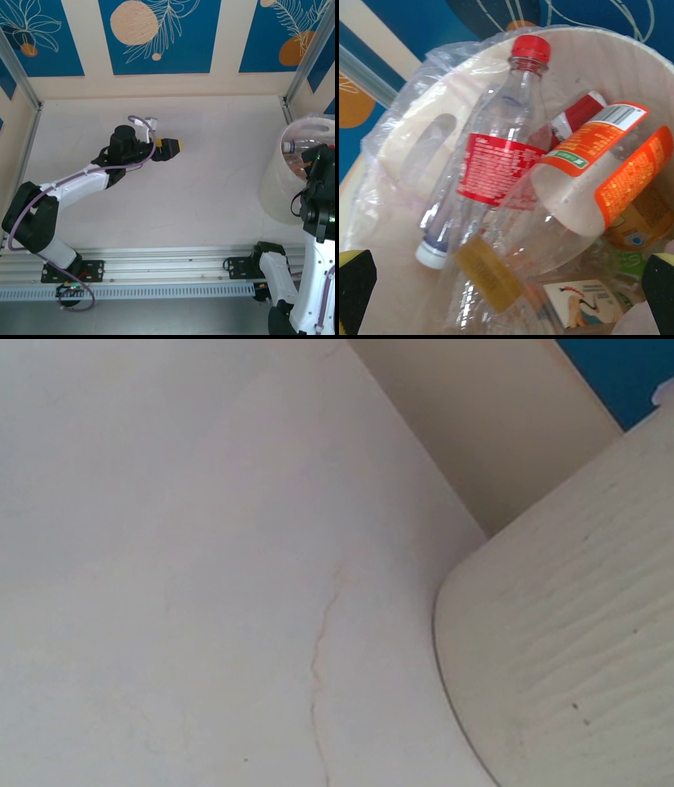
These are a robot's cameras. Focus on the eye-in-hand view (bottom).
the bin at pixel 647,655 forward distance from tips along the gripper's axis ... 248 mm
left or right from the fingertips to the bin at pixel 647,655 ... right
